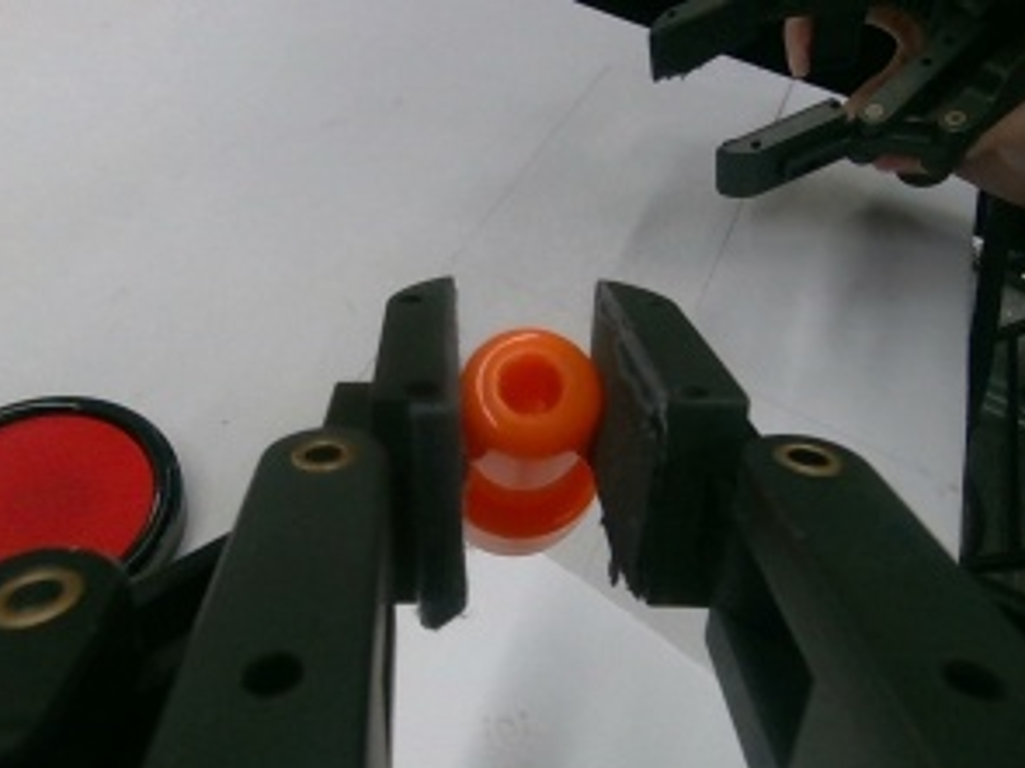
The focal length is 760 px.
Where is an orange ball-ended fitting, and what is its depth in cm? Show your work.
Location: (529, 380)
Opposite edges: (531, 331), (531, 550)
Size in the image = 550 - 331 = 219 px
Actual size ≈ 3.3 cm
Distance from the camera = focal length × actual size / size in the image = 760 × 3.3 / 219 = 11.5 cm
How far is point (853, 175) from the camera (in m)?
0.375
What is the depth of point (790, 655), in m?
0.076
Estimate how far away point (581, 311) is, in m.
0.285
